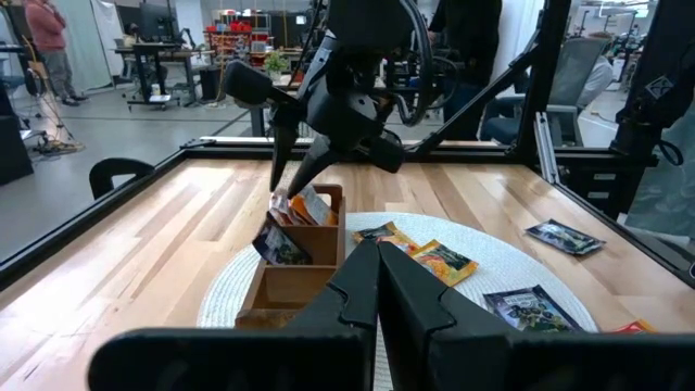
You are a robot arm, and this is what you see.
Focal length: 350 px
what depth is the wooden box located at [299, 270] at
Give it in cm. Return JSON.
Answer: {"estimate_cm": 31.1}
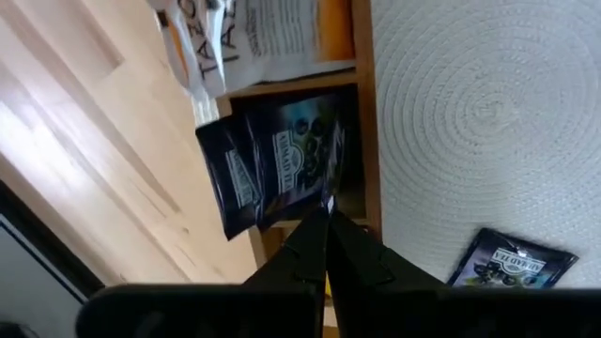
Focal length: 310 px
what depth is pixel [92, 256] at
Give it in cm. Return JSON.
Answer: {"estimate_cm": 30.7}
